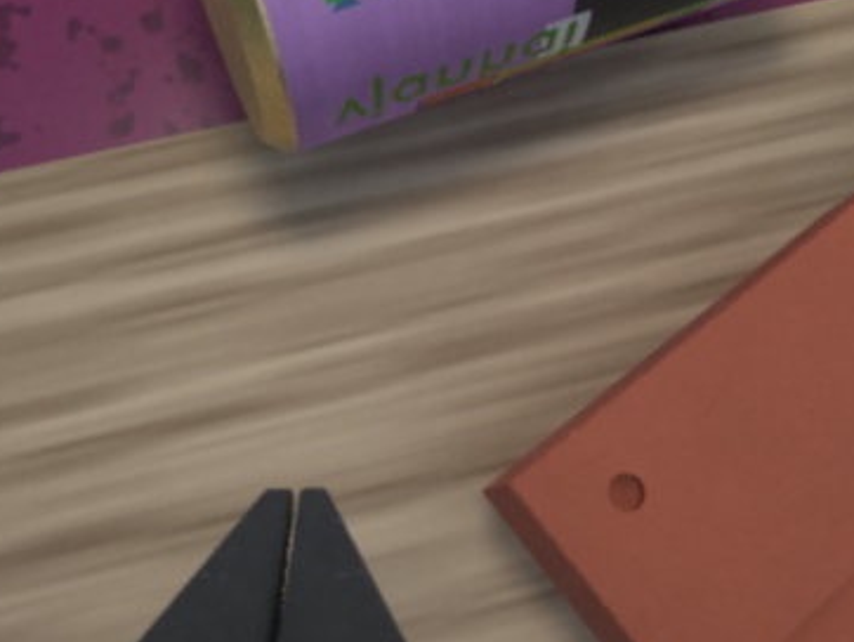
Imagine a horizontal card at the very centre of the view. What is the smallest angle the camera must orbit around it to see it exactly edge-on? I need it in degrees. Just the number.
76

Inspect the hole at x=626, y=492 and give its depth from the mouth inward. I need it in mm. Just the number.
3

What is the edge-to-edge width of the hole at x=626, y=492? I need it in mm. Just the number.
7

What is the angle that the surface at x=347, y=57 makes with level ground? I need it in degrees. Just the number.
61

